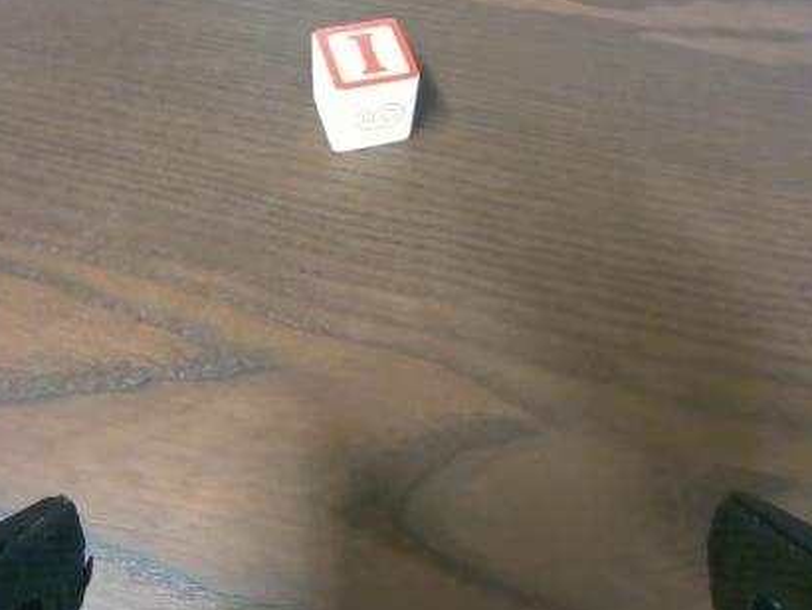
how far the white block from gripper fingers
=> Roughly 16.6 cm.
